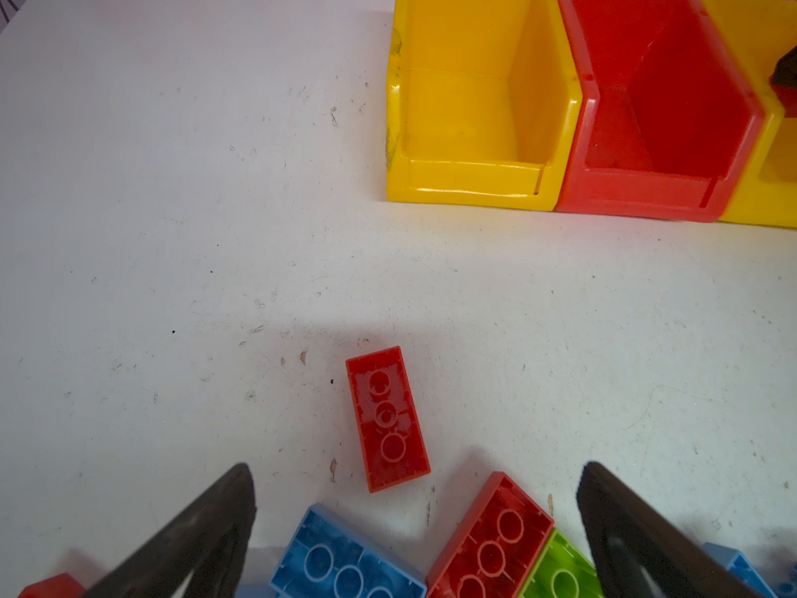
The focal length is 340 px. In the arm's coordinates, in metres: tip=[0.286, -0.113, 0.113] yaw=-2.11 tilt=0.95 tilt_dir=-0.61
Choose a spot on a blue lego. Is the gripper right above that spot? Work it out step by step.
Blue lego: at (344, 559)
Where the gripper would land: (396, 485)
Gap right in the image ≈ -0.024 m
Gap up in the image ≈ -0.028 m
Image right, in the arm's axes = (cos(yaw), sin(yaw)) = (cos(-2.11), sin(-2.11)) = (-0.513, -0.858)
Image up, in the arm's axes = (-sin(yaw), cos(yaw)) = (0.858, -0.513)
Move = gap right × image right + gap up × image up = -0.024 × (-0.513, -0.858) + (-0.028) × (0.858, -0.513) = (-0.012, 0.035) m
Goal = tip + move = (0.286, -0.113) + (-0.012, 0.035) = (0.274, -0.078) m
Length of the move = √((-0.012)² + 0.035²) = 0.037 m
Lined up (within 0.02 m)? 0.037 ≥ 0.02, so no
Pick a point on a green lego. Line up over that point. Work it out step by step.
Green lego: at (561, 569)
Where the gripper would land: (396, 485)
Gap right in the image ≈ 0.080 m
Gap up in the image ≈ -0.034 m
Image right, in the arm's axes = (cos(yaw), sin(yaw)) = (cos(-2.11), sin(-2.11)) = (-0.513, -0.858)
Image up, in the arm's axes = (-sin(yaw), cos(yaw)) = (0.858, -0.513)
Move = gap right × image right + gap up × image up = 0.080 × (-0.513, -0.858) + (-0.034) × (0.858, -0.513) = (-0.070, -0.051) m
Goal = tip + move = (0.286, -0.113) + (-0.070, -0.051) = (0.216, -0.164) m
Length of the move = √((-0.070)² + (-0.051)²) = 0.087 m
Lined up to begin with (within 0.02 m)? 0.087 ≥ 0.02, so no
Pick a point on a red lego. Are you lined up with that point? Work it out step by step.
Red lego: at (384, 419)
Where the gripper would land: (396, 485)
Gap right in the image ≈ -0.007 m
Gap up in the image ≈ 0.030 m
Image right, in the arm's axes = (cos(yaw), sin(yaw)) = (cos(-2.11), sin(-2.11)) = (-0.513, -0.858)
Image up, in the arm's axes = (-sin(yaw), cos(yaw)) = (0.858, -0.513)
Move = gap right × image right + gap up × image up = -0.007 × (-0.513, -0.858) + 0.030 × (0.858, -0.513) = (0.029, -0.009) m
Goal = tip + move = (0.286, -0.113) + (0.029, -0.009) = (0.315, -0.122) m
Length of the move = √(0.029² + (-0.009)²) = 0.030 m
Lined up (within 0.02 m)? 0.030 ≥ 0.02, so no
